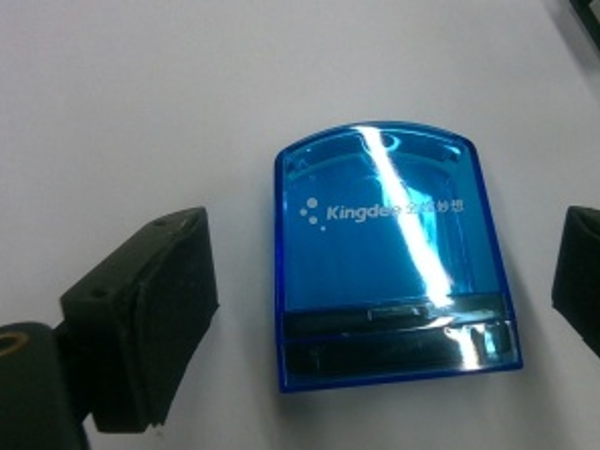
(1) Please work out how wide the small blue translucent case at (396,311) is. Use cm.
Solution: Roughly 4.9cm.
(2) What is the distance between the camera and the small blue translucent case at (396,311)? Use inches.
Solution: Its depth is about 3.6in.
